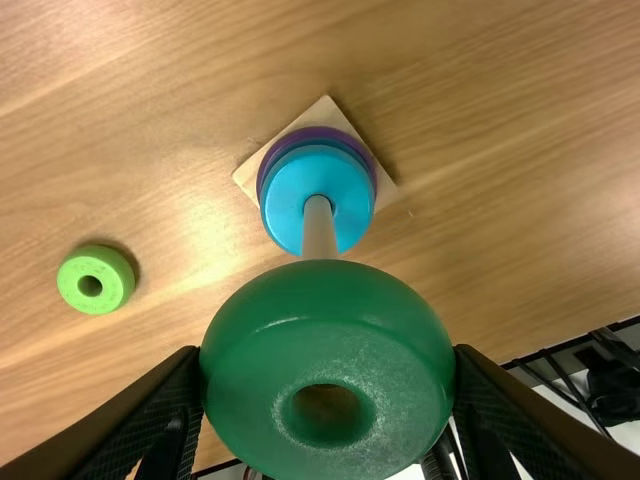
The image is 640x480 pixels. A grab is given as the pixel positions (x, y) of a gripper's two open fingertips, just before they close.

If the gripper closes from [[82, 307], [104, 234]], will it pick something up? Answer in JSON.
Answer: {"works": true}

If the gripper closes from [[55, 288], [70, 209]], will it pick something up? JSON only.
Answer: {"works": false, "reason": "slips"}

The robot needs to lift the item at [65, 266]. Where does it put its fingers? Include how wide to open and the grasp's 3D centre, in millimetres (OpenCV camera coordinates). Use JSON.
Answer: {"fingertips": [[60, 239], [139, 309]], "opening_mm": 76, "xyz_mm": [-170, 29, 297]}

